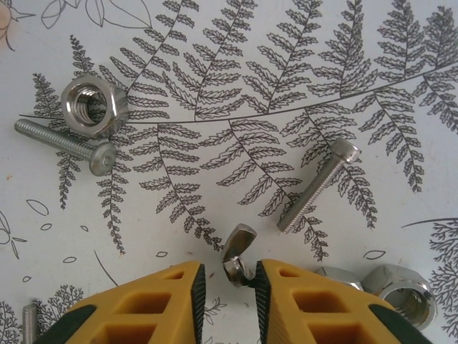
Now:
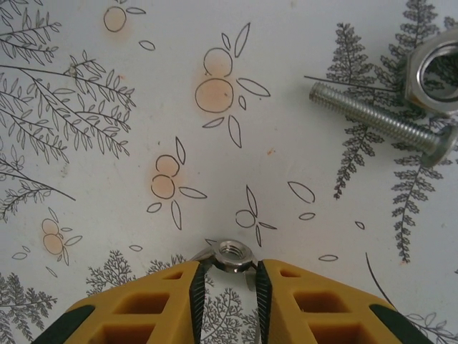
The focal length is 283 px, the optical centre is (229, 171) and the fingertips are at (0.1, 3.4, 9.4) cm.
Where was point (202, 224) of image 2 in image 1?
out of view
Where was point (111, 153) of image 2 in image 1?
out of view
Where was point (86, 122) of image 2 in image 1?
out of view
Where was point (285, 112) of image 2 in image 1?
[12, 143]
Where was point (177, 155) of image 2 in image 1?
out of view
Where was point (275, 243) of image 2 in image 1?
[29, 253]
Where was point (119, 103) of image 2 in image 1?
out of view
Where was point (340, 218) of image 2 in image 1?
[70, 225]
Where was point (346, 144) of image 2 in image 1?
[59, 164]
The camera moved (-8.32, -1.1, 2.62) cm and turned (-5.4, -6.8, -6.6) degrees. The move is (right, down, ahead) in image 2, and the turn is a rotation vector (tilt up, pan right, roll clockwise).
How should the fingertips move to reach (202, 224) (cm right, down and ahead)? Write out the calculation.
Match in image 1: out of view, so can't triangulate
Depth by eye ~ 10.0 cm
Right of the camera = (x - centre x) * depth / focal length = (202 - 229) * 10.0 / 283 = -1.0 cm
Down from the camera = (y - centre y) * depth / focal length = (224 - 171) * 10.0 / 283 = 1.9 cm
Offset = (right, down, depth) - fingertips = (-1.0, 1.9, 10.0) - (0.1, 3.4, 9.4) = (-1.1, -1.5, 0.6) cm
Would the fingertips close on that exact spot? maybe
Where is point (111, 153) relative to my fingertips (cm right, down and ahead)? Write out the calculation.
Match in image 1: out of view, so can't triangulate
Depth by eye ~ 10.4 cm
Right of the camera = (x - centre x) * depth / focal length = (111 - 229) * 10.4 / 283 = -4.3 cm
Down from the camera = (y - centre y) * depth / focal length = (153 - 171) * 10.4 / 283 = -0.7 cm
Offset = (right, down, depth) - fingertips = (-4.3, -0.7, 10.4) - (0.1, 3.4, 9.4) = (-4.4, -4.1, 1.0) cm
Would the fingertips close on that exact spot? no
